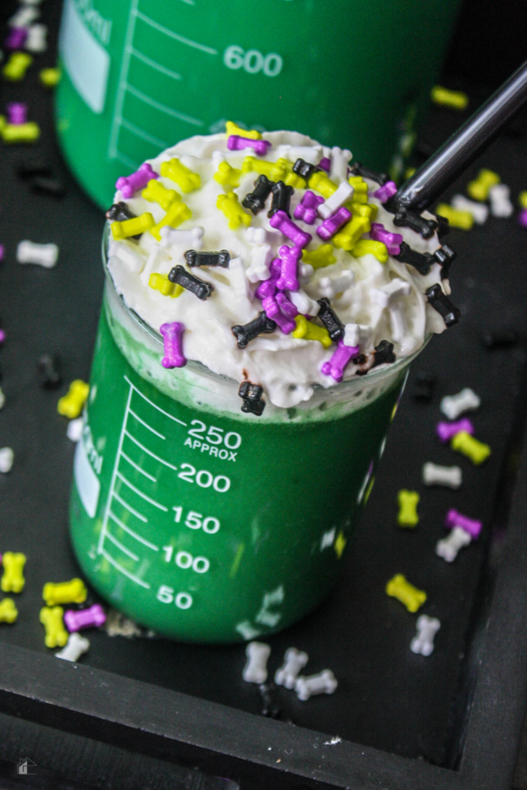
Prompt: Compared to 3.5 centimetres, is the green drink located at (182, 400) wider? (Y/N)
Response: Y.

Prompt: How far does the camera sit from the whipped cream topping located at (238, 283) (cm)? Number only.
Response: 36.2

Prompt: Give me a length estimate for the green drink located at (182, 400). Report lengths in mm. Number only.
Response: 120

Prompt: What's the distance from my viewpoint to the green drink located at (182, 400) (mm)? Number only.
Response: 370

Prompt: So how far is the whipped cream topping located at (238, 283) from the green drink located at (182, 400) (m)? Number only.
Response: 0.031

